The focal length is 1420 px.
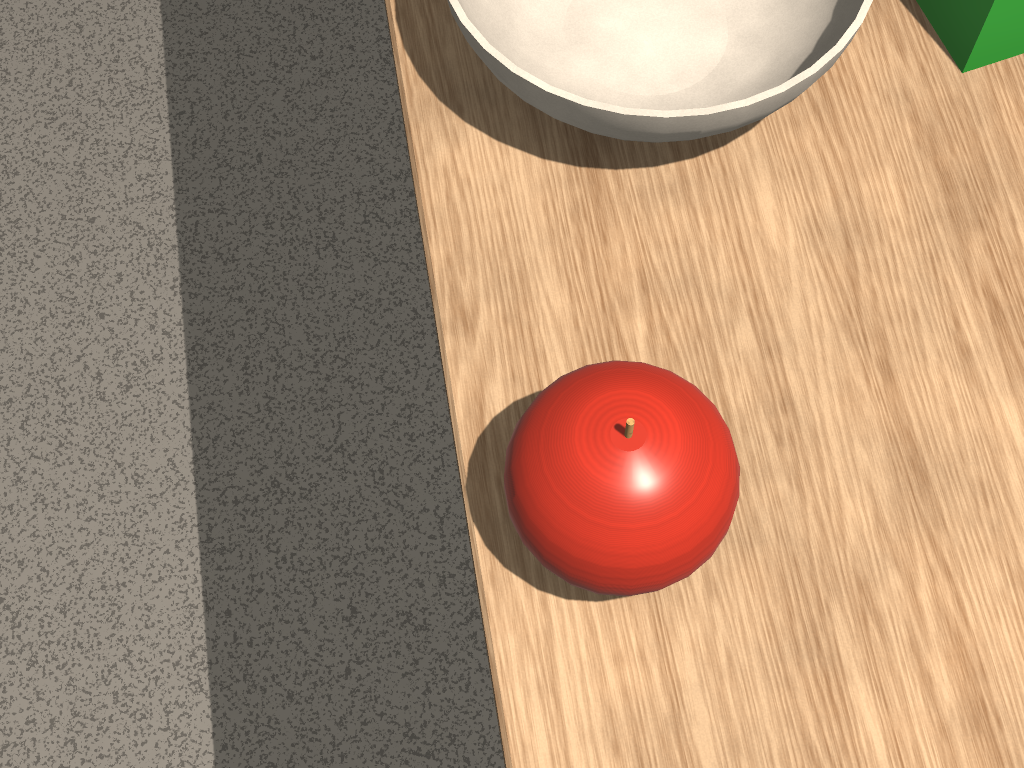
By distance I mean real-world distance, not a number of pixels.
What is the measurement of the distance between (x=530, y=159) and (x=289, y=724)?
95.4 cm

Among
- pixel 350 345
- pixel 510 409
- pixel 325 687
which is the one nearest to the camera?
pixel 510 409

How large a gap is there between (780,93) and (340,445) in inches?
41.85

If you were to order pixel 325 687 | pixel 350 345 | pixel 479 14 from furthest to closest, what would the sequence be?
pixel 350 345
pixel 325 687
pixel 479 14

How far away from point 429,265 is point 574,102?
3.51 inches

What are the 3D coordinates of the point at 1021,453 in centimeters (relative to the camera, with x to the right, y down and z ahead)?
(18.8, 2.6, 52.4)

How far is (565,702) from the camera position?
1.592ft

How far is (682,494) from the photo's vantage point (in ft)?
1.464

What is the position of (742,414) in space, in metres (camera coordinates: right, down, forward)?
(0.086, 0.011, 0.531)

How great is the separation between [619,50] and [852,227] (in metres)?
0.124

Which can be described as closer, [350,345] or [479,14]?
[479,14]

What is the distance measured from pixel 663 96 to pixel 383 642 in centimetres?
95.0

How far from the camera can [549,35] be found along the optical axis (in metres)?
0.601

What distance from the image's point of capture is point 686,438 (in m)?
0.451

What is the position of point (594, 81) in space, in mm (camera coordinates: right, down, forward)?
(34, -126, 592)

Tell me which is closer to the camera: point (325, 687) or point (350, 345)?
point (325, 687)

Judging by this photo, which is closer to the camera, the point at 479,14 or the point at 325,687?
the point at 479,14

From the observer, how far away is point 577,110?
1.720 feet

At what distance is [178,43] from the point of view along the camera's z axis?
1765 mm

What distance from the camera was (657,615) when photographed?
498 mm

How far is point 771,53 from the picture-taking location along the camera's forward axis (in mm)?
590

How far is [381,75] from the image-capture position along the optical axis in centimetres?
174.2

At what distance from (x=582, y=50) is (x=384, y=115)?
1.147 m
